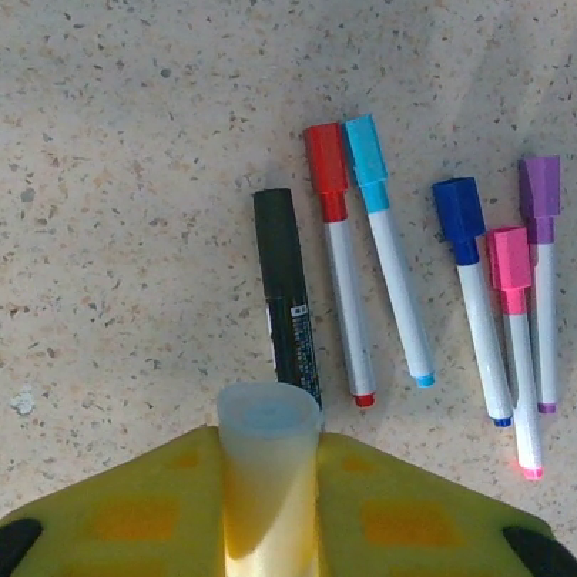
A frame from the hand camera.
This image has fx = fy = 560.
Query: Which side of the pale cap seen at (x=268, y=419) needs a block so the dark blue cap seen at (x=458, y=210) can't slide sideways into it, right or left, from the camera's view?
(1) right
(2) left
Result: (1)
Query: If this photo were mirrored horizontally, would the dark blue cap seen at (x=458, y=210) appear to the right or left of the pale cap seen at (x=268, y=419)?
(1) left
(2) right
Result: (1)
